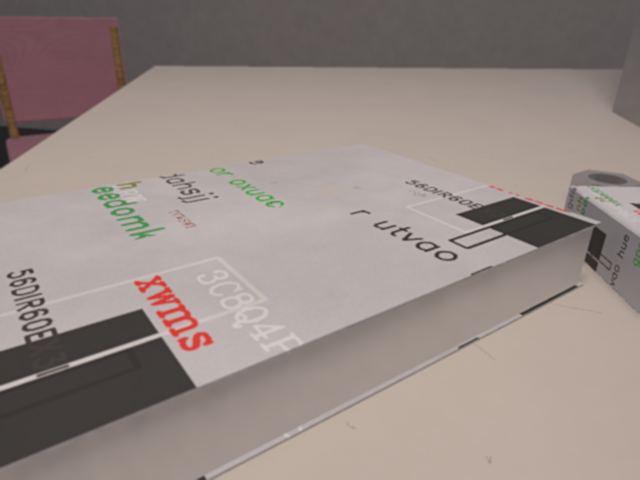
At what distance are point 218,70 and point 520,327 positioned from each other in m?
0.826

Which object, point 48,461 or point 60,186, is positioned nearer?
point 48,461

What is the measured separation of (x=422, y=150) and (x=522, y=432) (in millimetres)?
301

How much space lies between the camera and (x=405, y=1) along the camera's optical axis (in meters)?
2.936

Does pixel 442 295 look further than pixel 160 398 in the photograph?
Yes

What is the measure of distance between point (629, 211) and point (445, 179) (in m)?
0.079

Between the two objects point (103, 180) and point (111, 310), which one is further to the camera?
point (103, 180)

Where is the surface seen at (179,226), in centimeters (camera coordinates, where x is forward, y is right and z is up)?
(18.3, -5.2, 0.5)

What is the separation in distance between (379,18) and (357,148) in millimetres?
3023

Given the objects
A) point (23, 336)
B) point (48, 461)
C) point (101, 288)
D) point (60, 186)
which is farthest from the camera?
point (60, 186)

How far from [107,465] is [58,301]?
5.3cm

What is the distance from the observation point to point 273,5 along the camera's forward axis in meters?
3.112

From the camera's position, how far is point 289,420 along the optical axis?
13.0cm

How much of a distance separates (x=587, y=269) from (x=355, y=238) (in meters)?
0.117

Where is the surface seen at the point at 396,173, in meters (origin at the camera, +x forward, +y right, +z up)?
(0.249, 0.038, 0.033)

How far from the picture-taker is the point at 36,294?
13.8 centimetres

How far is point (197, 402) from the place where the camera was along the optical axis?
0.109m

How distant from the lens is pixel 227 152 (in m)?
0.387

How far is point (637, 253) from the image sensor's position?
7.47 inches

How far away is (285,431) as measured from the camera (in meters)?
0.130

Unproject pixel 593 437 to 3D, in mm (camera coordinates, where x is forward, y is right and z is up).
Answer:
(133, 74, -53)

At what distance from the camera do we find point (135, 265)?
15.5 centimetres

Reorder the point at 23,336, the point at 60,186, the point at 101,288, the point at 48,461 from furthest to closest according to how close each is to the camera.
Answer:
the point at 60,186
the point at 101,288
the point at 23,336
the point at 48,461
